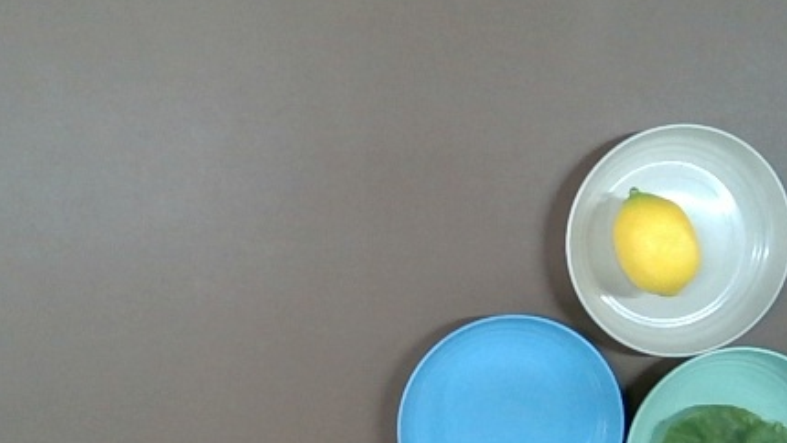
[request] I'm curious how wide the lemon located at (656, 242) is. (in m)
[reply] 0.070m
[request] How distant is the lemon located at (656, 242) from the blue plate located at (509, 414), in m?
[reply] 0.195m
